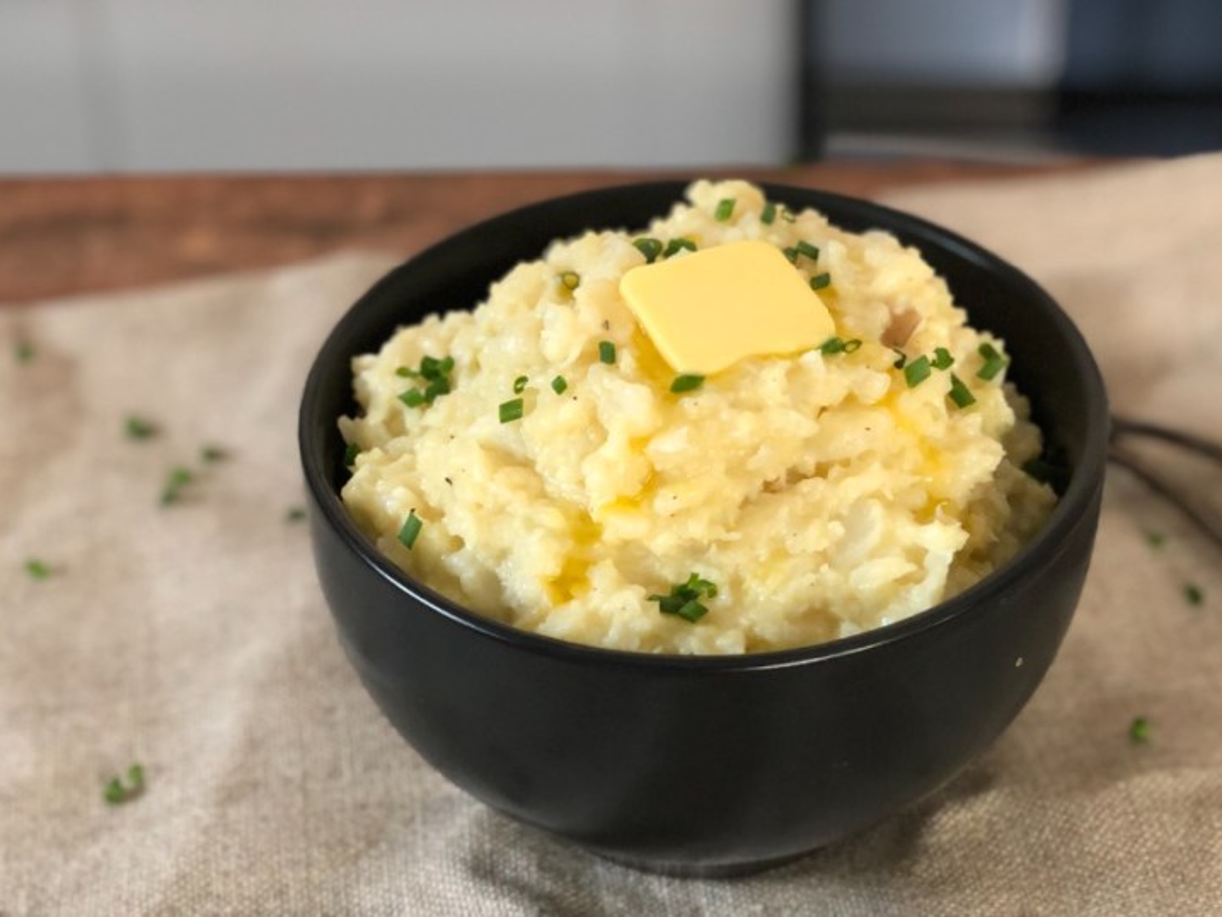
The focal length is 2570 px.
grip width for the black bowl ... 12 cm.
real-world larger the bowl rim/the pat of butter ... The bowl rim.
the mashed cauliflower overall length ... 11 cm.
